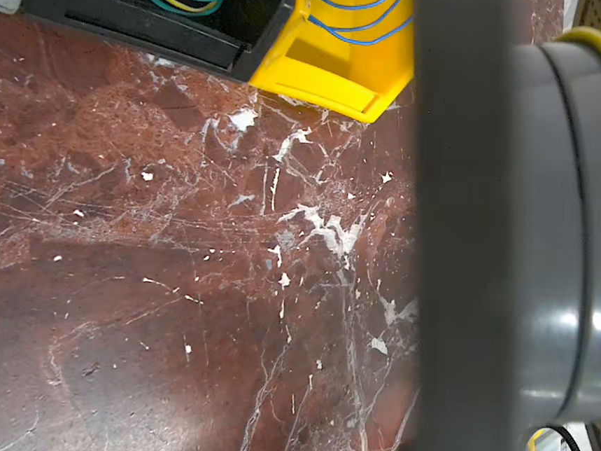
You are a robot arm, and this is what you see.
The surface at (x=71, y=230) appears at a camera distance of 12.9 in.
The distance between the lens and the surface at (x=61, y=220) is 12.8 in.
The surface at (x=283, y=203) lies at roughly 16.0 in from the camera.
